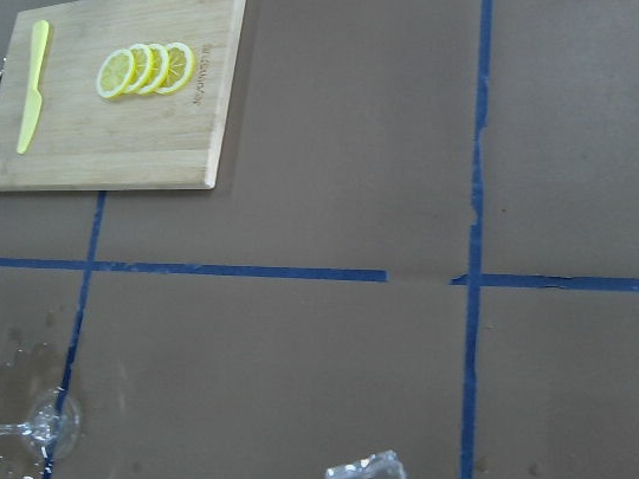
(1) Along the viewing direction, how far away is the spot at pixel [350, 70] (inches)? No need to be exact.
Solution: Approximately 21 inches
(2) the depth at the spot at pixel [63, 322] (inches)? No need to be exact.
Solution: Approximately 23 inches
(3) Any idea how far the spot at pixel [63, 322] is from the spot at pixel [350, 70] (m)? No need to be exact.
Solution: Approximately 0.39 metres
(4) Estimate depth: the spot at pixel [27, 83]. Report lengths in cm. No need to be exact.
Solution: Approximately 67 centimetres
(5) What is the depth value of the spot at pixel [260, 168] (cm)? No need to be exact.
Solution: Approximately 54 centimetres
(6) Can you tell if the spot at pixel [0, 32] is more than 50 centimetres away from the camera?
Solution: Yes
